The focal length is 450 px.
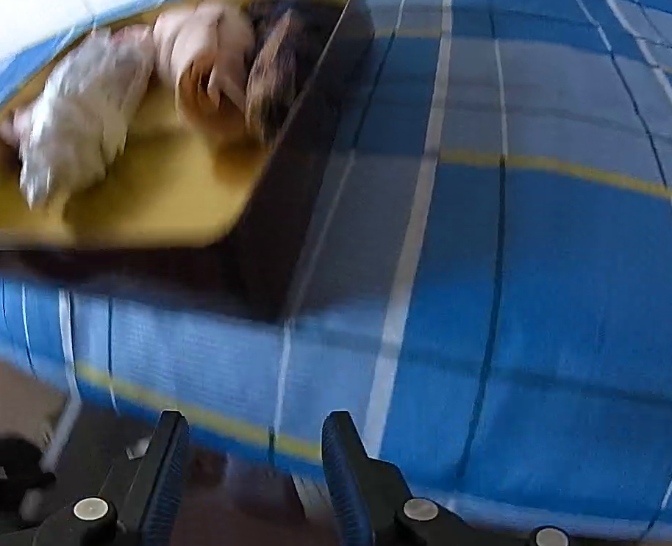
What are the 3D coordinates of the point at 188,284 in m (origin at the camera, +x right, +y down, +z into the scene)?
(-0.063, 0.005, 0.188)

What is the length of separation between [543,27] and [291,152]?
0.311 m

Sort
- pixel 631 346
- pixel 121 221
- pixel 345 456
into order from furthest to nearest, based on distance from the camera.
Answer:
1. pixel 121 221
2. pixel 631 346
3. pixel 345 456

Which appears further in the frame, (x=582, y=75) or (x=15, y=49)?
(x=15, y=49)

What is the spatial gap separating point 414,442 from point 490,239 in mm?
105

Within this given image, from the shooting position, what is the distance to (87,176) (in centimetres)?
26.8

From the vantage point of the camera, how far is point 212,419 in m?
0.202

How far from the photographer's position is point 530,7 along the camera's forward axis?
0.367 metres

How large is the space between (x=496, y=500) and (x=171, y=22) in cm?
36.2

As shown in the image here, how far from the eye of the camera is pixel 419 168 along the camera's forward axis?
0.821ft

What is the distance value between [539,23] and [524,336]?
0.326m

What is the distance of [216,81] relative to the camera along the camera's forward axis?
9.63 inches

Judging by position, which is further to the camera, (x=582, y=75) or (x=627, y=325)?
(x=582, y=75)

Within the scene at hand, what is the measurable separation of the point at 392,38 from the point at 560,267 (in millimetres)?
247

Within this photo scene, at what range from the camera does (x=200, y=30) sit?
0.261 meters

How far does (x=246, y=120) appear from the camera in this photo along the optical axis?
0.258m

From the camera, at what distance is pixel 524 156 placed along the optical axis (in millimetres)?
248

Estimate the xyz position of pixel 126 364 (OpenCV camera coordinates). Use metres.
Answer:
(-0.110, 0.048, 0.218)

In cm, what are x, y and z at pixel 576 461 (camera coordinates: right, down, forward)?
(10.6, 7.7, 16.2)

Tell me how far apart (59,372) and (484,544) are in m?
0.253

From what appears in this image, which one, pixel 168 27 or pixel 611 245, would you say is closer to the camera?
pixel 611 245

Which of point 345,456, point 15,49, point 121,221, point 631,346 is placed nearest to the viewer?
point 345,456

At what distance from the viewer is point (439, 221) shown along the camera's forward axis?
22.7 centimetres
